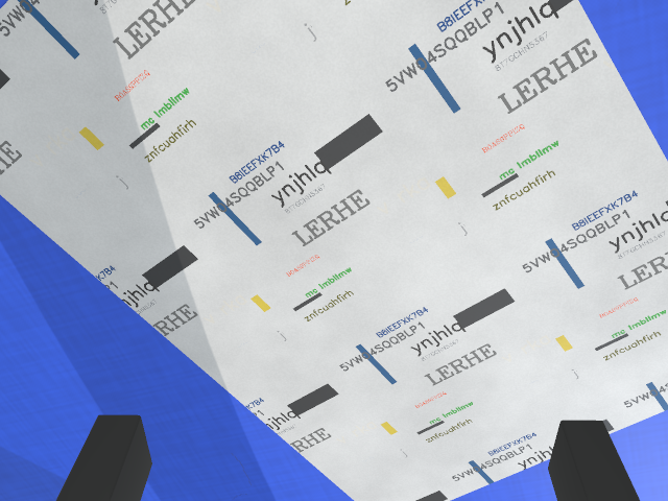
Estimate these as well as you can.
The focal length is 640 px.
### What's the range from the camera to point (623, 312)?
26.4cm

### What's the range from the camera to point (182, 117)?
23.1cm

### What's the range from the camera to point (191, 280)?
27.0cm

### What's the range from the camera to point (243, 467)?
33.3cm

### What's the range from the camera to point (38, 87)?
22.9cm

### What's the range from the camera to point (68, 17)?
21.5cm

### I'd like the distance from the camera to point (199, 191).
24.7cm

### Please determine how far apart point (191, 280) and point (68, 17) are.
10.9cm

